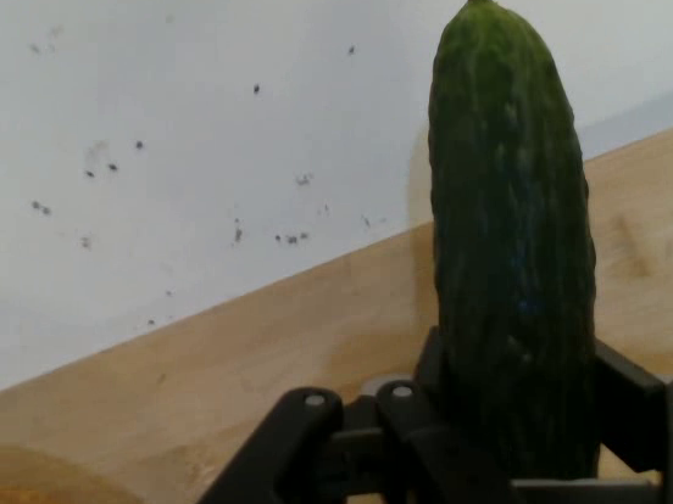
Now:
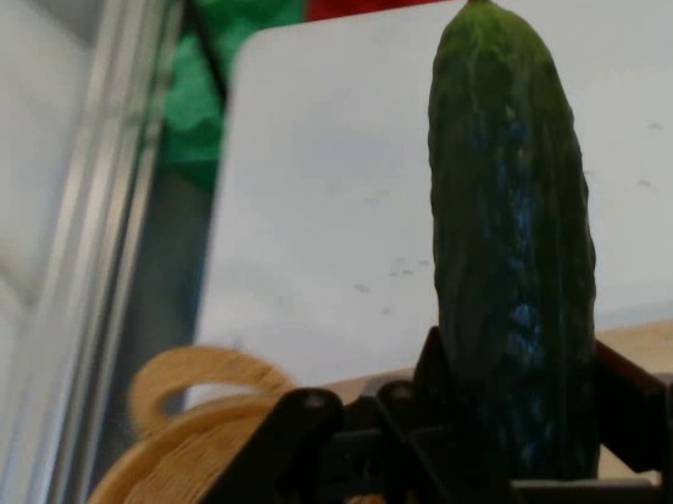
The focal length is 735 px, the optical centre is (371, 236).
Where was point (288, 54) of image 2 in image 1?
out of view
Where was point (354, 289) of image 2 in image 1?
[40, 222]
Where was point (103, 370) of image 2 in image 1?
out of view
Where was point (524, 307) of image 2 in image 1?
moved
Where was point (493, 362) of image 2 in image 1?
moved
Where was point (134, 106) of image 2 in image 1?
out of view
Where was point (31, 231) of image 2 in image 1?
out of view
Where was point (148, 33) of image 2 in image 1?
out of view
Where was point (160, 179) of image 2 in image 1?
out of view
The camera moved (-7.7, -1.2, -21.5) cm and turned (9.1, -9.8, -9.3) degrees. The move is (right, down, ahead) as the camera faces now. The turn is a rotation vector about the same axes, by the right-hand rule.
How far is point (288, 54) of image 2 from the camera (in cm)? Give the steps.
In image 1: out of view, so can't triangulate
Estimated depth: about 67.7 cm
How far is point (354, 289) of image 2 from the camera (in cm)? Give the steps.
In image 1: (40, 222)
Lens distortion: small
Corrected for the turn = (40, 222) rotated by (-9.1, 9.8, 9.3) degrees = (177, 296)
Shift in x = 177 - 354 = -177 px
Pixels from centre = 177 - 371 = -194 px
Depth = (focal length * move right - pixels from centre * move ahead) / shift = (735 * (-7.7) - (-194) * (-21.5)) / (-177) = (-5659.5 - 4171) / (-177) = -9830.5 / (-177) = 55.5 cm
